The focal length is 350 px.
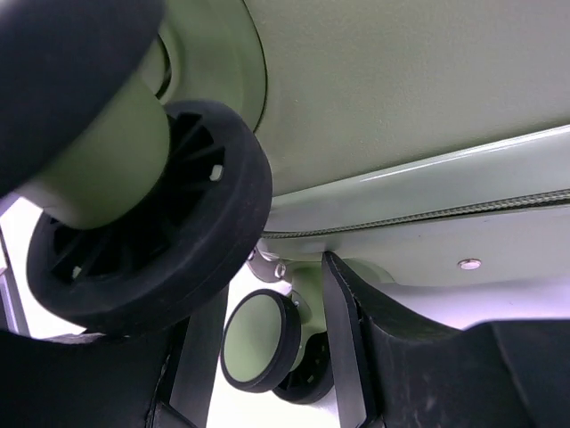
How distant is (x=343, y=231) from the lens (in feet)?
0.425

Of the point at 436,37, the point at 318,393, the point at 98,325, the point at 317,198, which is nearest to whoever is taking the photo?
the point at 98,325

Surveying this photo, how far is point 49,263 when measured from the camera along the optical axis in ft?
0.227

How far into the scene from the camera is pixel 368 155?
10.9cm

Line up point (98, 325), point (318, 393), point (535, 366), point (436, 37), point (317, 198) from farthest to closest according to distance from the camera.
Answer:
1. point (318, 393)
2. point (317, 198)
3. point (436, 37)
4. point (98, 325)
5. point (535, 366)

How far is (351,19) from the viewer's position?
0.086 m

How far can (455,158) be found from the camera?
9.6 cm

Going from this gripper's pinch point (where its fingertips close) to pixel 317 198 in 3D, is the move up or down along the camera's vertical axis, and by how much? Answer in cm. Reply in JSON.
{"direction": "up", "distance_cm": 2.5}

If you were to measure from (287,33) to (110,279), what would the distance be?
0.073 meters

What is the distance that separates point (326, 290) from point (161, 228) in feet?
0.275

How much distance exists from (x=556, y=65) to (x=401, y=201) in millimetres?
50

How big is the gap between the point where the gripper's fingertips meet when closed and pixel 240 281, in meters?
0.130

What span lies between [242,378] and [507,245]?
127mm

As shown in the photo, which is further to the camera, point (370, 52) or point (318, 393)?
point (318, 393)

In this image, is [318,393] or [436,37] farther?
[318,393]

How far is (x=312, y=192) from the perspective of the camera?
0.391 feet

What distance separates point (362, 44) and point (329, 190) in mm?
44

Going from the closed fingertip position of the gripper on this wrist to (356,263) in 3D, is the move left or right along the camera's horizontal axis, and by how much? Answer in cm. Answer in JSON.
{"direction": "right", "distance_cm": 3.7}

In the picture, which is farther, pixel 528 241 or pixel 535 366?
pixel 528 241

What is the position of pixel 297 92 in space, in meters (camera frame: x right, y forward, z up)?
(0.003, 0.101, 0.036)

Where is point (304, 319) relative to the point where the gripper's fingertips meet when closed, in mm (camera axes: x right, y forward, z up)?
(13, 29, -33)

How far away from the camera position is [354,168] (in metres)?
0.113

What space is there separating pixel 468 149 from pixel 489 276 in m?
0.094

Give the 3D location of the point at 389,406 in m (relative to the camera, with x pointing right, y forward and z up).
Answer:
(0.017, 0.059, -0.032)

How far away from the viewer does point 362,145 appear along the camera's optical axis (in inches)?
4.22

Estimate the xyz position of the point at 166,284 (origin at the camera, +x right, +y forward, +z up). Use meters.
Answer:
(-0.020, 0.059, -0.011)

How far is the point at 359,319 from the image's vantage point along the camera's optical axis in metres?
0.082
